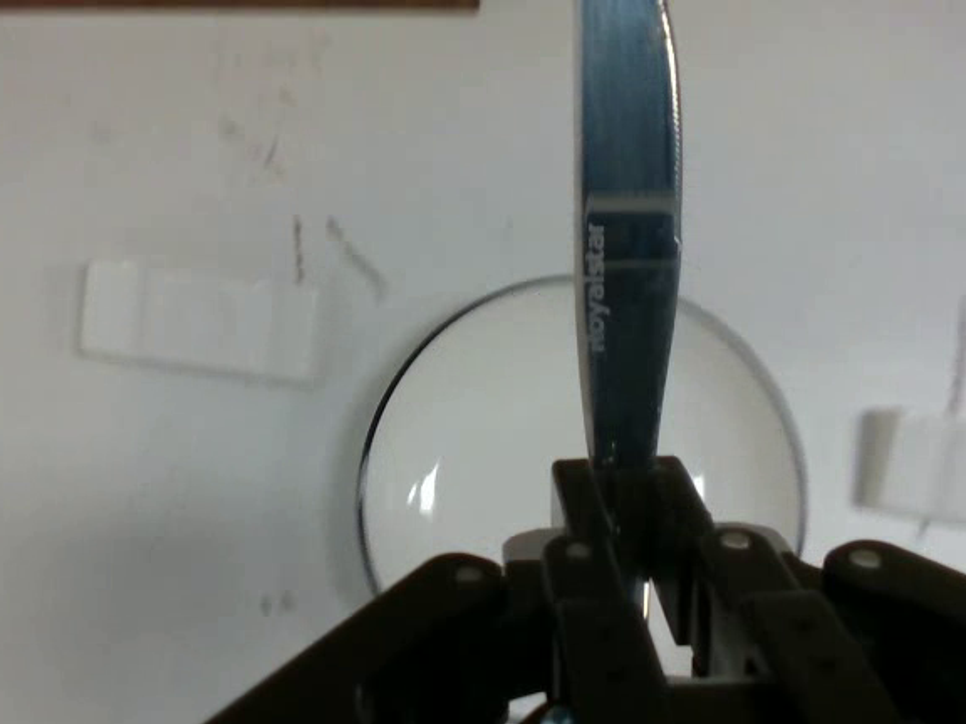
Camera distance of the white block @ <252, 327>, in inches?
17.2 inches
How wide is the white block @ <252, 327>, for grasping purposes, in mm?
41 millimeters
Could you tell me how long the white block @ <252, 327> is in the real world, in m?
0.103 meters
